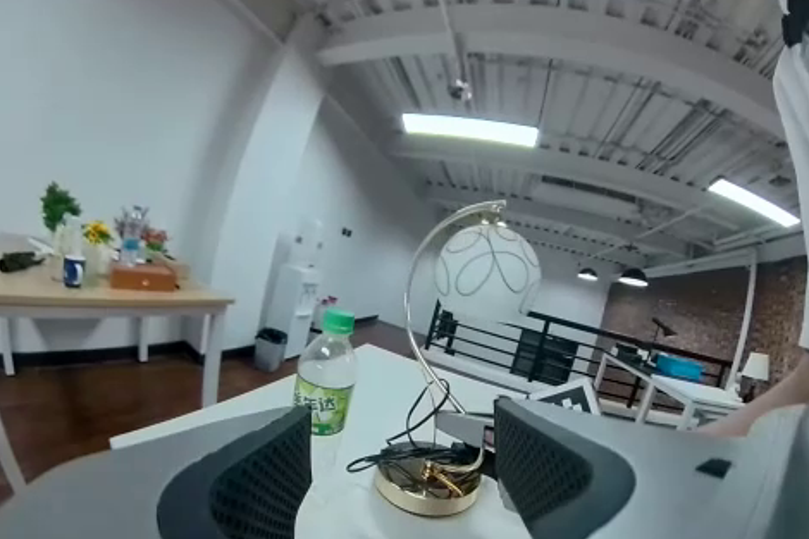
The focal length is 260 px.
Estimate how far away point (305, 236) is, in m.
2.31
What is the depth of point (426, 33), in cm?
141.7
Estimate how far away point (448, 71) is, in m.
2.17
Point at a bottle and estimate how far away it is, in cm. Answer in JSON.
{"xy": [321, 377], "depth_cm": 23.0}
